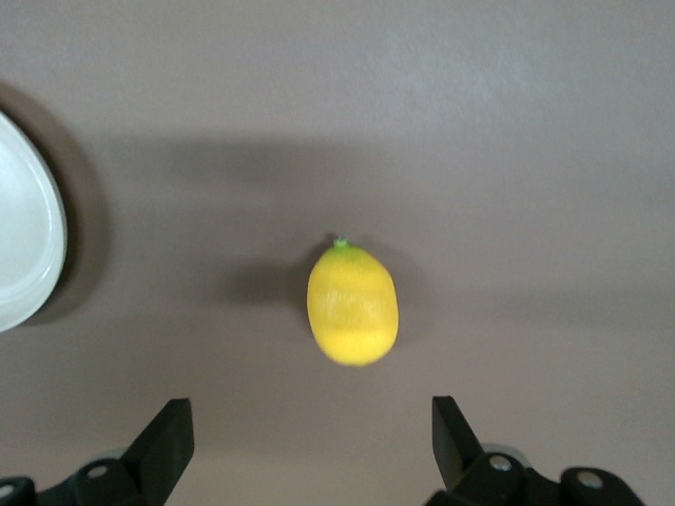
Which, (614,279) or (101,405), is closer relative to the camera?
(614,279)

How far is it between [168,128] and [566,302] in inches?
12.76

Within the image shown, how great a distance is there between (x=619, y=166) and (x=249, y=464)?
0.394 meters

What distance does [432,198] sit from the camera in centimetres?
29.4

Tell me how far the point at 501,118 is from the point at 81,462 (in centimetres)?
47.7

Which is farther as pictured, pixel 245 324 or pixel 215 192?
pixel 245 324

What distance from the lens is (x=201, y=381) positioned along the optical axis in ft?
1.161

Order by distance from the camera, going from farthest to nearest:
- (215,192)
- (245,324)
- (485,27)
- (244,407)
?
1. (244,407)
2. (245,324)
3. (215,192)
4. (485,27)

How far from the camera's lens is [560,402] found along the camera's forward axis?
13.54 inches

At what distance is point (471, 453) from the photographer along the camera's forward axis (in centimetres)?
11.3

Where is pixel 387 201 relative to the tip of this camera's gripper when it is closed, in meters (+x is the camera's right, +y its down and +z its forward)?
(0.045, -0.098, 0.132)

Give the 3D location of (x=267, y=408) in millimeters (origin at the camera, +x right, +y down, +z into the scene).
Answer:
(-64, 136, 360)

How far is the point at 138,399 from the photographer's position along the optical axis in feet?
1.192

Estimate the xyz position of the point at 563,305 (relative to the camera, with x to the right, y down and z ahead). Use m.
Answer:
(0.174, 0.039, 0.315)

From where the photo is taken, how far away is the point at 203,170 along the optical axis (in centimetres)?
29.5

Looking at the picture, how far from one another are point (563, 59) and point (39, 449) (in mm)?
548

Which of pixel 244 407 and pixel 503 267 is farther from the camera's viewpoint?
pixel 244 407

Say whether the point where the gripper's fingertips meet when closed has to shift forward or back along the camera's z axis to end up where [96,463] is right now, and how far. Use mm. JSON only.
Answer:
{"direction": "back", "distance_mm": 59}

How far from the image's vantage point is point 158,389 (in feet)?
1.177

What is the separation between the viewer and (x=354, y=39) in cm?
26.3

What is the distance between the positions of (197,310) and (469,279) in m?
0.218

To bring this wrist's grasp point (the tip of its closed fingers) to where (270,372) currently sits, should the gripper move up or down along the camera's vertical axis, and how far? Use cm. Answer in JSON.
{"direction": "down", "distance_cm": 4.1}

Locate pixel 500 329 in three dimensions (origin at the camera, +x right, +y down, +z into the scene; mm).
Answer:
(128, 60, 325)

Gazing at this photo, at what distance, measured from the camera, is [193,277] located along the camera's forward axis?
32.3cm

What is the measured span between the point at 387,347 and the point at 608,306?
18.1 cm

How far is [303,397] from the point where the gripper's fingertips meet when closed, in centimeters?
20.3

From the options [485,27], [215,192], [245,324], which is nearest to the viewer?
[485,27]
